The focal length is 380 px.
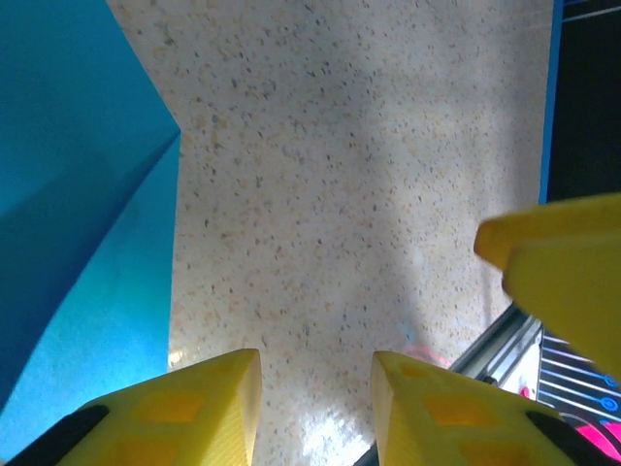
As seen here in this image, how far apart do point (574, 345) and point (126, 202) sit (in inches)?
4.95

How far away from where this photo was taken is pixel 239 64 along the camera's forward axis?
0.140 metres

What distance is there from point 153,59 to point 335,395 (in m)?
0.182

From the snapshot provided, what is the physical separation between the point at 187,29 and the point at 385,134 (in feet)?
0.399

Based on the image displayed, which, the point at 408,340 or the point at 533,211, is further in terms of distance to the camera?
the point at 408,340

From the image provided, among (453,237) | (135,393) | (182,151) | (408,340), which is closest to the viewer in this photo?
(135,393)

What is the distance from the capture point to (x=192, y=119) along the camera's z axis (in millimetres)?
130

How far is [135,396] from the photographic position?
6.9 cm

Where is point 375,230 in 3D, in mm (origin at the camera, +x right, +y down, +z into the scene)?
(38, -1, 217)

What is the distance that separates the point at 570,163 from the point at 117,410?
0.588 metres

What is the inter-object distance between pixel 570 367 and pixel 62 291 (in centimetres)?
60.8

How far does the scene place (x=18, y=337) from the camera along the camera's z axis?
98 millimetres

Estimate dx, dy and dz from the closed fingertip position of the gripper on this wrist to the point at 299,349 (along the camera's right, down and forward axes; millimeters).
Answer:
(-7, 23, 90)

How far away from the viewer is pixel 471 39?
275mm

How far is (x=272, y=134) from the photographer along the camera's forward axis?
0.508ft

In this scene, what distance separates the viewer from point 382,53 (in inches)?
7.93

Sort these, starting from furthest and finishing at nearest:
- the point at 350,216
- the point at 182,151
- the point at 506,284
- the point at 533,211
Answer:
the point at 350,216
the point at 533,211
the point at 182,151
the point at 506,284

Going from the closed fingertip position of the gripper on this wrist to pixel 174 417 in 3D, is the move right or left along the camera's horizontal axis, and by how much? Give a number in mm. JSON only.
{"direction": "left", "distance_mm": 26}

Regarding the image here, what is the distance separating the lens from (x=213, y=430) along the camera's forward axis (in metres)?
0.062

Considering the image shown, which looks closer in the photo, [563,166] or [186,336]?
[186,336]

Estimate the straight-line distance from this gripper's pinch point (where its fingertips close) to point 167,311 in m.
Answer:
0.063

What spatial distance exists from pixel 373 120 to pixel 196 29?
0.105 meters

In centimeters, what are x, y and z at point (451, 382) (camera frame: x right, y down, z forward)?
(2.7, 2.9, 7.3)

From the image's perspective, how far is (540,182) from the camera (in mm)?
500

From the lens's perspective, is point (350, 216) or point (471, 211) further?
point (471, 211)

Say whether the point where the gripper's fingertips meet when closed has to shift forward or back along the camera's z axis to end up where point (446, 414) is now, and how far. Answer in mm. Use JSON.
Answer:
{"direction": "back", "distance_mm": 24}

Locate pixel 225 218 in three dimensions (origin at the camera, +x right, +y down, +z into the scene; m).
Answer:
(-0.032, -0.005, 0.144)
